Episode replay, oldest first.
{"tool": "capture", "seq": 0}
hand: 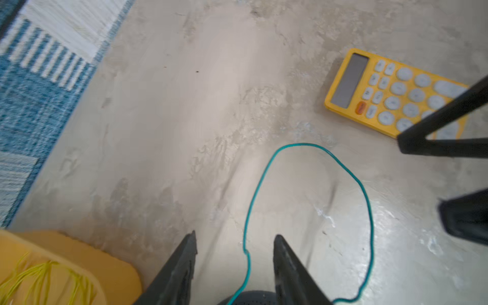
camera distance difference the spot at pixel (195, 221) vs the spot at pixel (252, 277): 3 cm
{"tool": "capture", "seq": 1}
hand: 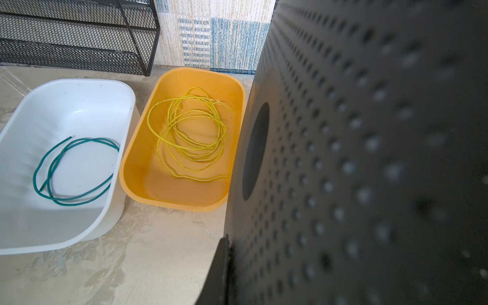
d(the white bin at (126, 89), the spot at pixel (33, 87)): 24 cm
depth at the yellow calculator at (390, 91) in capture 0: 21 cm
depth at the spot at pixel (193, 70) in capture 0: 30 cm
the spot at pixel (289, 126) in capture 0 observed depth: 24 cm
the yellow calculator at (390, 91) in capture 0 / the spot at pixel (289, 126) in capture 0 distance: 12 cm
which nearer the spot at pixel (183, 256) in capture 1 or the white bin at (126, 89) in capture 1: the spot at pixel (183, 256) in capture 1
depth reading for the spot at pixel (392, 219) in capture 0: 19 cm
